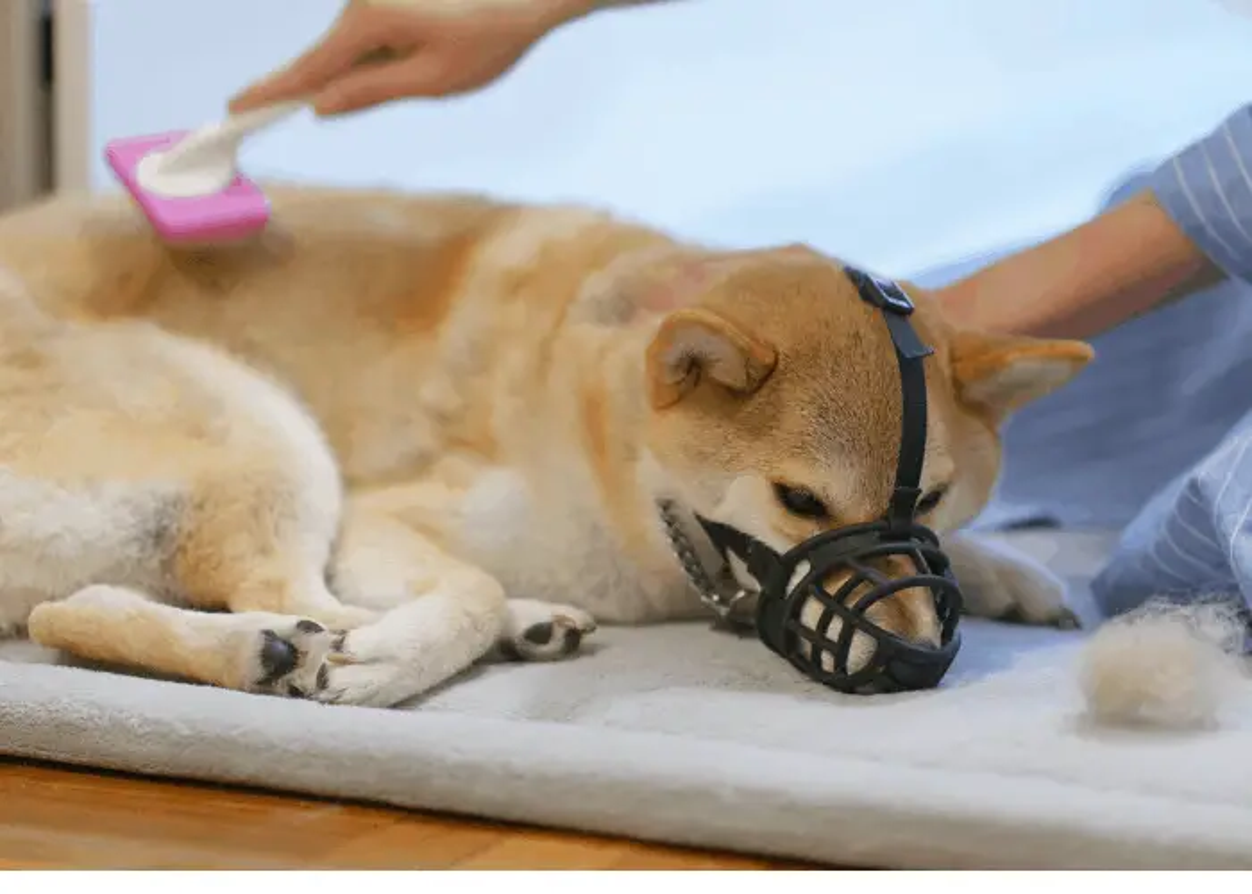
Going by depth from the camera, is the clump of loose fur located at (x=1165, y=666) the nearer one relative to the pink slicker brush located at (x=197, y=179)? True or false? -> true
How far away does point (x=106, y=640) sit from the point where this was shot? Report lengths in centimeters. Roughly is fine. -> 94 cm
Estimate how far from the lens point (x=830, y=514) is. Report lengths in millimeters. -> 930 mm
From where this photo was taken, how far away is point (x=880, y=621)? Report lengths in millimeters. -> 899 mm
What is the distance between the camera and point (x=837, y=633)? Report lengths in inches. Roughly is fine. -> 36 in
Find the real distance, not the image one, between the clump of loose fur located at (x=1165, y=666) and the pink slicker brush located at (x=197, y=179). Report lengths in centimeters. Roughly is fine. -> 60 cm
